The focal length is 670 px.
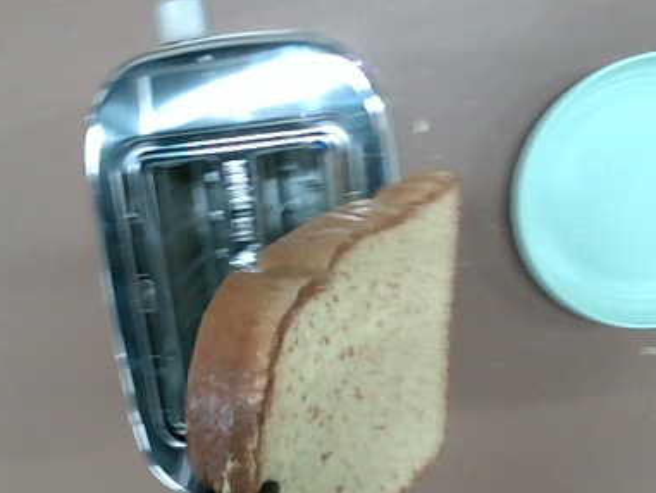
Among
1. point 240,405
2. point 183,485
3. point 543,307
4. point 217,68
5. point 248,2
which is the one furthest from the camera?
point 543,307

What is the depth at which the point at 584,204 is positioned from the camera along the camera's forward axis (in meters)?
0.513

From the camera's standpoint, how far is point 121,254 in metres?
0.336

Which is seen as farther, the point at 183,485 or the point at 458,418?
the point at 458,418

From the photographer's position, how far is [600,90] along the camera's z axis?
0.488 meters

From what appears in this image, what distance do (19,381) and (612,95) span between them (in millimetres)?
520

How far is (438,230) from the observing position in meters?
0.197

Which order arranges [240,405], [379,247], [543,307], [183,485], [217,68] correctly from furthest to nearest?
[543,307] → [183,485] → [217,68] → [379,247] → [240,405]

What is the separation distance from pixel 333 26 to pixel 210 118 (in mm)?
206

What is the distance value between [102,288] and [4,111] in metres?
0.159

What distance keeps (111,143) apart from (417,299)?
197mm

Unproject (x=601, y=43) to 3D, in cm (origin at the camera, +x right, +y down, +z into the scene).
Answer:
(19.6, -14.5, 49.8)

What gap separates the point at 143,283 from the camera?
33.8 cm

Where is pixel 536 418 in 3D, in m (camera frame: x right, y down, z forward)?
(0.170, 0.141, 0.558)

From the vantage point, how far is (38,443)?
56.3cm

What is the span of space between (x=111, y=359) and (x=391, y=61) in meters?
0.328

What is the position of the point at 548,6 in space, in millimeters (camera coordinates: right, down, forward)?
(156, -171, 492)

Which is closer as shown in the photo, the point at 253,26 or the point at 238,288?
the point at 238,288

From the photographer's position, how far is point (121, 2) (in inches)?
19.28

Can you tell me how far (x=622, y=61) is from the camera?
0.475 m

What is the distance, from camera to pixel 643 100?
49.6cm

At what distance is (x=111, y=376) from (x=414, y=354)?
413 millimetres

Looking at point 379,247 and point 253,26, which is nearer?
point 379,247
